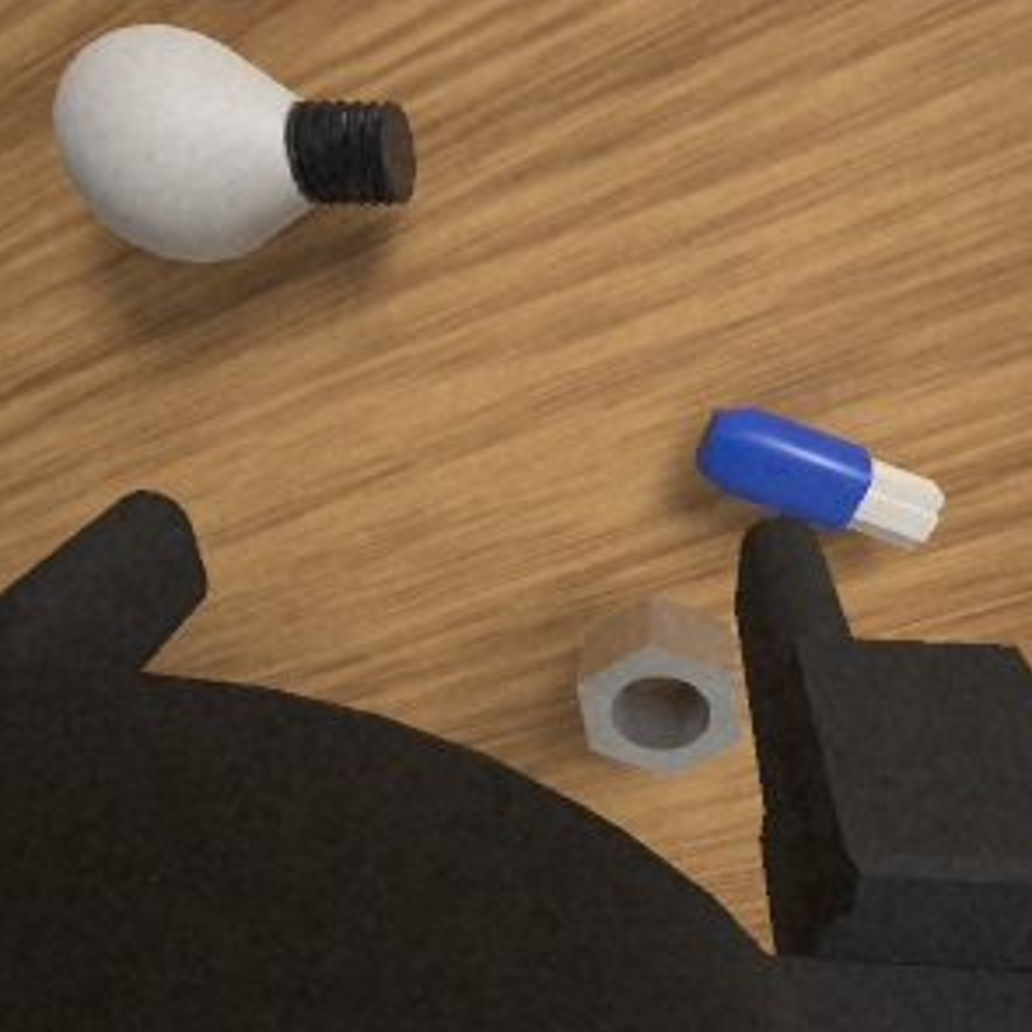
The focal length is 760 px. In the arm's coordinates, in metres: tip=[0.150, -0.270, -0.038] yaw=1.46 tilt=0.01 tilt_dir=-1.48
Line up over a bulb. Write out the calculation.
Bulb: at (215, 145)
Spot straight below the gripper: (520, 430)
Offset right in the image ≈ -0.033 m
Offset up in the image ≈ 0.052 m
Image right, in the arm's axes = (cos(yaw), sin(yaw)) = (cos(1.46), sin(1.46)) = (0.111, 0.994)
Image up, in the arm's axes = (-sin(yaw), cos(yaw)) = (-0.994, 0.111)
Move = offset right × image right + offset up × image up = -0.033 × (0.111, 0.994) + 0.052 × (-0.994, 0.111) = (-0.055, -0.027) m
Target = tip + move = (0.150, -0.270) + (-0.055, -0.027) = (0.095, -0.297) m
Length of the move = √((-0.055)² + (-0.027)²) = 0.061 m
Lined up before moving (within 0.02 m)? 0.061 ≥ 0.02, so no
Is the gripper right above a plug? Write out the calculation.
Plug: at (813, 477)
Spot straight below the gripper: (520, 430)
Offset right in the image ≈ 0.053 m
Offset up in the image ≈ 0.000 m
Image right, in the arm's axes = (cos(yaw), sin(yaw)) = (cos(1.46), sin(1.46)) = (0.111, 0.994)
Image up, in the arm's axes = (-sin(yaw), cos(yaw)) = (-0.994, 0.111)
Move = offset right × image right + offset up × image up = 0.053 × (0.111, 0.994) + 0.000 × (-0.994, 0.111) = (0.006, 0.053) m
Target = tip + move = (0.150, -0.270) + (0.006, 0.053) = (0.156, -0.217) m
Length of the move = √(0.006² + 0.053²) = 0.053 m
Lined up (within 0.02 m)? 0.053 ≥ 0.02, so no
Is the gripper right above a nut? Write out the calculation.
Nut: at (659, 715)
Spot straight below the gripper: (520, 430)
Offset right in the image ≈ 0.030 m
Offset up in the image ≈ -0.064 m
Image right, in the arm's axes = (cos(yaw), sin(yaw)) = (cos(1.46), sin(1.46)) = (0.111, 0.994)
Image up, in the arm's axes = (-sin(yaw), cos(yaw)) = (-0.994, 0.111)
Move = offset right × image right + offset up × image up = 0.030 × (0.111, 0.994) + (-0.064) × (-0.994, 0.111) = (0.067, 0.023) m
Target = tip + move = (0.150, -0.270) + (0.067, 0.023) = (0.217, -0.247) m
Length of the move = √(0.067² + 0.023²) = 0.071 m
Lined up (within 0.02 m)? 0.071 ≥ 0.02, so no
